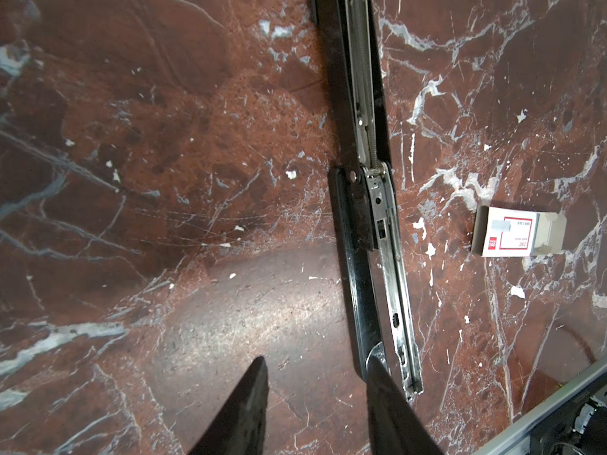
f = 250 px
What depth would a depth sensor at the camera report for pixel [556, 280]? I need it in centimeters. 27.2 centimetres
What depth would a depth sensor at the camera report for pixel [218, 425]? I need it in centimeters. 6.6 centimetres
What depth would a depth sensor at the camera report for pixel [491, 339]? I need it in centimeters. 24.3 centimetres
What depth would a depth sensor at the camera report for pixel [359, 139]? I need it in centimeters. 13.9 centimetres
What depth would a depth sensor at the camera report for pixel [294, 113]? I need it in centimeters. 14.9 centimetres
